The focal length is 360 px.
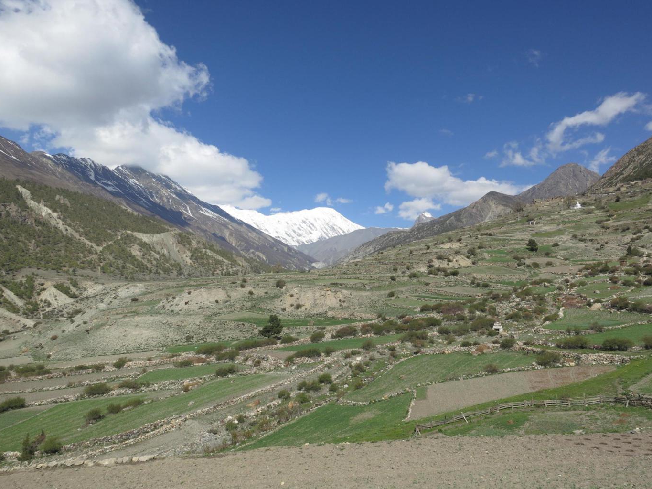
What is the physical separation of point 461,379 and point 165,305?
212ft

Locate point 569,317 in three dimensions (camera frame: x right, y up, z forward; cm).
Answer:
(3073, -932, 4423)

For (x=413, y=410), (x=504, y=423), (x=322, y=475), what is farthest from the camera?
(x=413, y=410)

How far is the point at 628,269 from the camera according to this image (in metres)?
58.7

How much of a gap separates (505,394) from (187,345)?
46402mm

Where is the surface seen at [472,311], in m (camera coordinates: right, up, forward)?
(22.95, -10.51, 55.45)

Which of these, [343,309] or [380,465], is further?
[343,309]

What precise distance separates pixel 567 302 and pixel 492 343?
63.9ft

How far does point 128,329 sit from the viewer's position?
2506 inches

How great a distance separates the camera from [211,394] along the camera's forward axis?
34655 millimetres

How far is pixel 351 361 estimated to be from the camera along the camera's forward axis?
3952 centimetres

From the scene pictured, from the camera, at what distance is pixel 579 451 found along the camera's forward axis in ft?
53.2

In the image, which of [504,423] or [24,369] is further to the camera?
[24,369]

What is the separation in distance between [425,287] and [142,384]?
55895mm

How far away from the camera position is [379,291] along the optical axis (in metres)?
75.4

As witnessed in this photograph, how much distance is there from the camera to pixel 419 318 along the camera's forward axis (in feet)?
182

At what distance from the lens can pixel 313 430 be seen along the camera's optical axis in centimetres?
2503

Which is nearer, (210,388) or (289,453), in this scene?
(289,453)

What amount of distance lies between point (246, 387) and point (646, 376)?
1290 inches

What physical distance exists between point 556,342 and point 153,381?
140 feet

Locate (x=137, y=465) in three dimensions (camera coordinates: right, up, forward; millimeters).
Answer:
(-11045, -13052, 21752)

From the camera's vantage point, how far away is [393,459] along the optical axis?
18.2 meters

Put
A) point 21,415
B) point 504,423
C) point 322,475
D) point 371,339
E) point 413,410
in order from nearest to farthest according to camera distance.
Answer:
point 322,475
point 504,423
point 413,410
point 21,415
point 371,339
